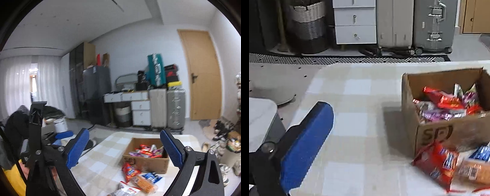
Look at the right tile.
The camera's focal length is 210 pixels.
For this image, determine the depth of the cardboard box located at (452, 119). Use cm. 38
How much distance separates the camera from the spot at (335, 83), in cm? 72
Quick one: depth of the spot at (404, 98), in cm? 51
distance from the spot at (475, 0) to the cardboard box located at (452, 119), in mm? 2517
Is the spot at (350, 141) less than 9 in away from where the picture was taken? No
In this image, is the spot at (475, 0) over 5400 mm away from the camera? No
